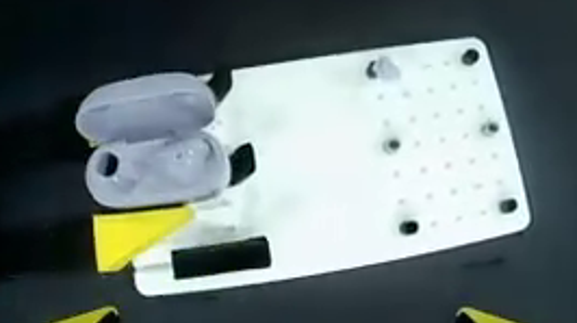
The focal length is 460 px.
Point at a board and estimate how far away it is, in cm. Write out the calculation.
Location: (367, 154)
Edges: (303, 59), (336, 269)
Size in pixels = √((336 - 303)² + (269 - 59)²) = 213 px
Actual size ≈ 15.9 cm
Distance = focal length × actual size / size in pixels = 460 × 15.9 / 213 = 34.3 cm
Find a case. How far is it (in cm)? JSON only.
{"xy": [161, 168], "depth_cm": 15.2}
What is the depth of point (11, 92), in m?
0.351
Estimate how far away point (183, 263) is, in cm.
28.9
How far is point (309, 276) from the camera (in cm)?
31.9
